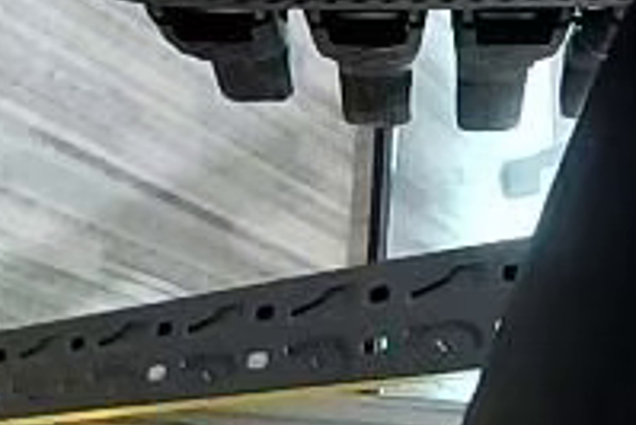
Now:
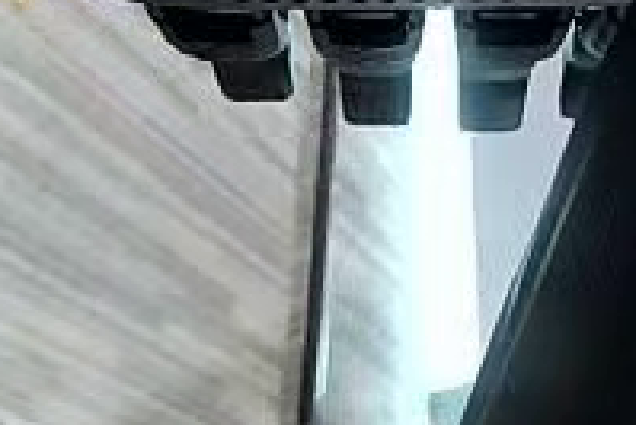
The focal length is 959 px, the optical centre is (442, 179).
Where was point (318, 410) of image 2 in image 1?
[390, 168]
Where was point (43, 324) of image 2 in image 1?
[122, 65]
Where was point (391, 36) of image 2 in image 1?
on the gripper
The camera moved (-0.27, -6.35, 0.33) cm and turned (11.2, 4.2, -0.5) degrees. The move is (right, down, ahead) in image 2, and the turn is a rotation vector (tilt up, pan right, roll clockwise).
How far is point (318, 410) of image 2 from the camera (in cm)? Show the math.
Match in image 1: (390, 168)
Lens distortion: small
With the camera's turn undone = (390, 168) rotated by (-11.2, -4.2, 0.5) degrees = (317, 357)
Parallax in y = 357 - 410 = -53 px
Pixels from centre = 357 - 179 = 178 px
Depth = (focal length × move down - pixels from centre × move ahead) / parallax = (959 × (-6.35) - 178 × 0.33) / (-53) = (-6089.65 - 58.74) / (-53) = -6148.39 / (-53) = 116.0 cm
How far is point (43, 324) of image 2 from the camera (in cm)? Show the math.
Match in image 1: (122, 65)
Lens distortion: small
With the camera's turn undone = (122, 65) rotated by (-11.2, -4.2, 0.5) degrees = (43, 250)
Parallax in y = 250 - 324 = -74 px
Pixels from centre = 250 - 179 = 71 px
Depth = (focal length × move down - pixels from centre × move ahead) / parallax = (959 × (-6.35) - 71 × 0.33) / (-74) = (-6089.65 - 23.43) / (-74) = -6113.08 / (-74) = 82.6 cm
